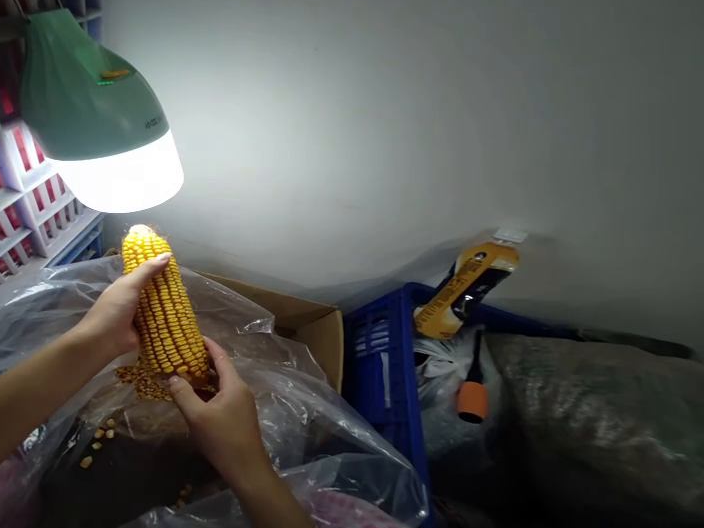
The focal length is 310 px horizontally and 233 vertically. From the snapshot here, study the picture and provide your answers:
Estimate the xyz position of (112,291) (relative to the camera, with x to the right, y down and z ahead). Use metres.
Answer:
(-0.180, 0.026, 0.200)

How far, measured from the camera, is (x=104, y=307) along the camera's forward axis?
18.8 centimetres

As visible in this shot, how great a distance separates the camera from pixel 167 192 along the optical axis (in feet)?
0.795

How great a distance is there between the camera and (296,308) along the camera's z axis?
60.5 cm

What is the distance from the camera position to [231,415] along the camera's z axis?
20.6cm

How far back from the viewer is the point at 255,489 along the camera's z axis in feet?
0.610

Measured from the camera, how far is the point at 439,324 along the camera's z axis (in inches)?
21.58

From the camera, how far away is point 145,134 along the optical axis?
0.190 meters

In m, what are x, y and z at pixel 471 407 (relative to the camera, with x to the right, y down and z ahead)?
(0.145, 0.248, 0.484)

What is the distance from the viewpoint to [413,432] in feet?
1.355

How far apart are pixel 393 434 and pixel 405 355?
13.5 cm

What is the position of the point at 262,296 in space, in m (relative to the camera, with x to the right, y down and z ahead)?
(-0.153, 0.077, 0.562)

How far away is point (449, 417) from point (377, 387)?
9.4 centimetres

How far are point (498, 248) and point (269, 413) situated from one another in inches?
16.84

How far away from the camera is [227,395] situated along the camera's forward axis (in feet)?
0.712
